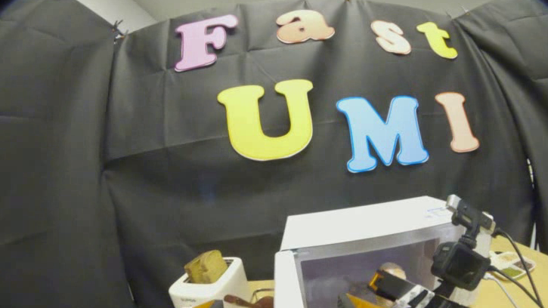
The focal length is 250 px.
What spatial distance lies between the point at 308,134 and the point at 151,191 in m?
0.61

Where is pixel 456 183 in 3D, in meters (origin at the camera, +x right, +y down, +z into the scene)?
(0.760, 0.102, 0.791)

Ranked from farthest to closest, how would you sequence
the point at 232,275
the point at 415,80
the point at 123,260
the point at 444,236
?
the point at 415,80
the point at 123,260
the point at 232,275
the point at 444,236

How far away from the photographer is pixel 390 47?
951 millimetres

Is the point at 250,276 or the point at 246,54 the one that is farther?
the point at 246,54

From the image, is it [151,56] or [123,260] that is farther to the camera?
[151,56]

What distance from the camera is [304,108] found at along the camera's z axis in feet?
2.88

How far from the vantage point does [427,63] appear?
932 mm

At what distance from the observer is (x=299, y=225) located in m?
0.54

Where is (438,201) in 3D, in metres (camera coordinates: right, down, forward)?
(0.436, 0.124, 0.522)

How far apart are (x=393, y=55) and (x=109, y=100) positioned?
4.096 feet

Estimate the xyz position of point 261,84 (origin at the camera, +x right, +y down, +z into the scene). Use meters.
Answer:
(-0.047, -0.314, 0.914)

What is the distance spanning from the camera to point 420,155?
82.7 cm

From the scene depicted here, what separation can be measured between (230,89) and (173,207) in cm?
53.7

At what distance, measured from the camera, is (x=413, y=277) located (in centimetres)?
41.1

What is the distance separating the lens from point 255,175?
0.81 meters

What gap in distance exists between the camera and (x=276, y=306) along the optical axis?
205 millimetres

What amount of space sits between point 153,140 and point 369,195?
0.82 meters

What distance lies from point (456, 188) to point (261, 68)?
0.98 metres

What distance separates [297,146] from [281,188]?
0.17 m

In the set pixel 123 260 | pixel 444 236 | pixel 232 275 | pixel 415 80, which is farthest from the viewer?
pixel 415 80

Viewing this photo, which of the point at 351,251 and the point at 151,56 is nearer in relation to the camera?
the point at 351,251

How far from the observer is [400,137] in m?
0.85
